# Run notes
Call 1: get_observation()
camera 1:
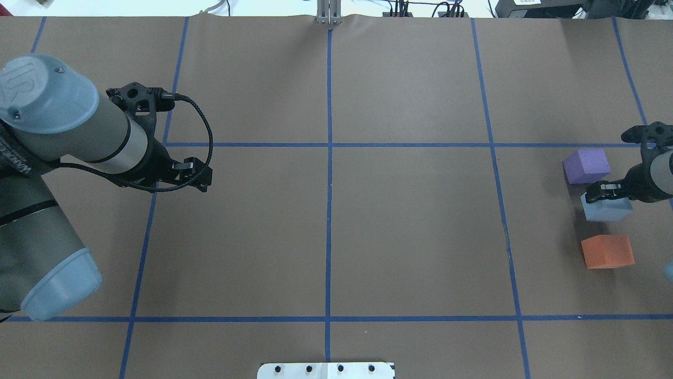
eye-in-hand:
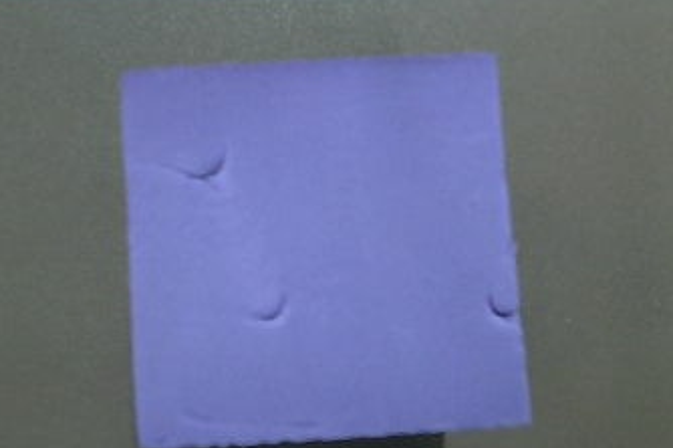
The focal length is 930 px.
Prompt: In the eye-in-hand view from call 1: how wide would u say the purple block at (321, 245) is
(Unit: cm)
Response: 6.1

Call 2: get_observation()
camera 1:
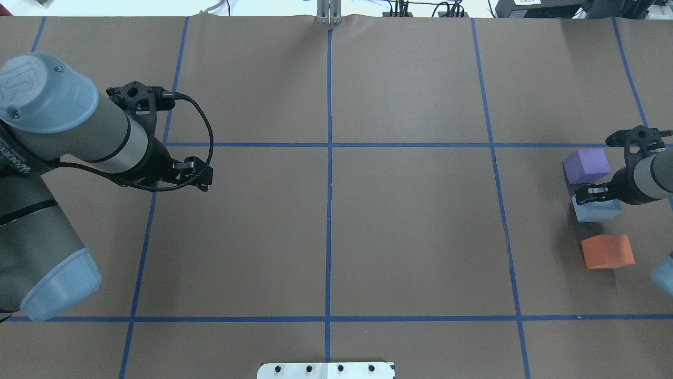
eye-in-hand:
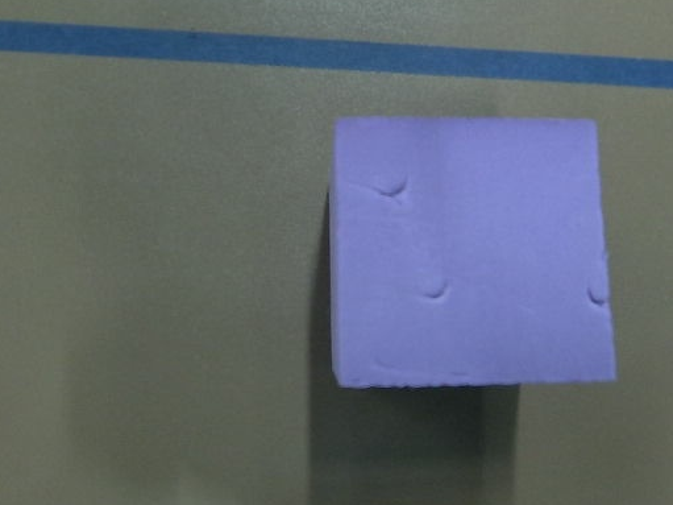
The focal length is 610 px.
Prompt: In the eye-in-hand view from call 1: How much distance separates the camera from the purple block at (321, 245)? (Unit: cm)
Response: 14.7

